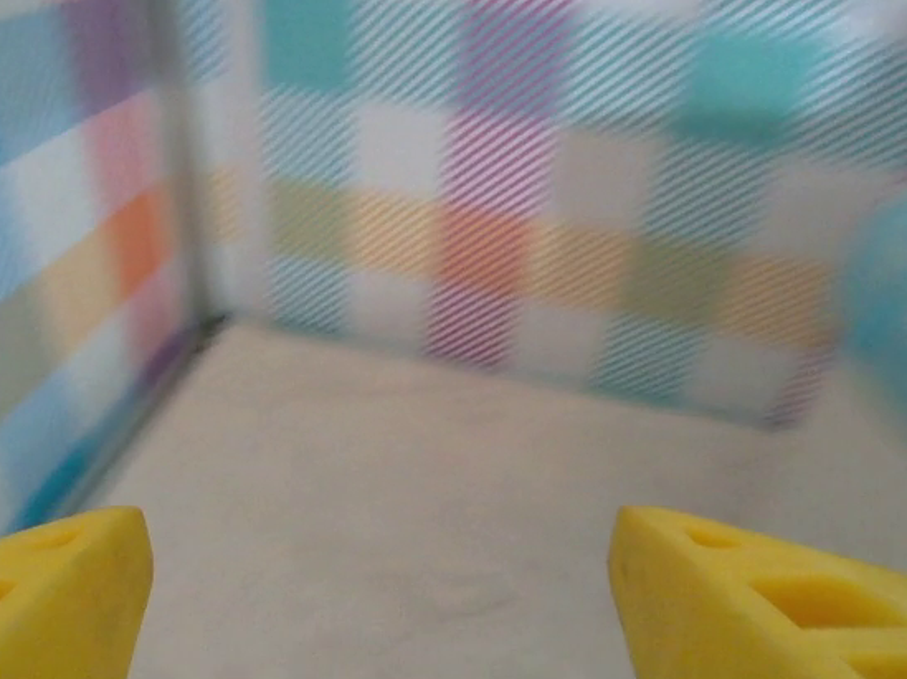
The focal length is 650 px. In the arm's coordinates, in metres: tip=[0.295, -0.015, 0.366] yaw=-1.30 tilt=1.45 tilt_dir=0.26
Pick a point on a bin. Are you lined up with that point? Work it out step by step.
Bin: at (889, 294)
Going straight down, the gripper lands: below the picture
Offset right in the picture ≈ 0.229 m
Offset up in the picture ≈ 0.178 m
Picture right, in the arm's axes = (cos(yaw), sin(yaw)) = (cos(-1.30), sin(-1.30)) = (0.267, -0.964)
Picture up, in the arm's axes = (-sin(yaw), cos(yaw)) = (0.964, 0.267)
Move = offset right × picture right + offset up × picture up = 0.229 × (0.267, -0.964) + 0.178 × (0.964, 0.267) = (0.233, -0.173) m
Target = tip + move = (0.295, -0.015) + (0.233, -0.173) = (0.528, -0.188) m
Length of the move = √(0.233² + (-0.173)²) = 0.290 m
Lined up (within 0.02 m)? 0.290 ≥ 0.02, so no
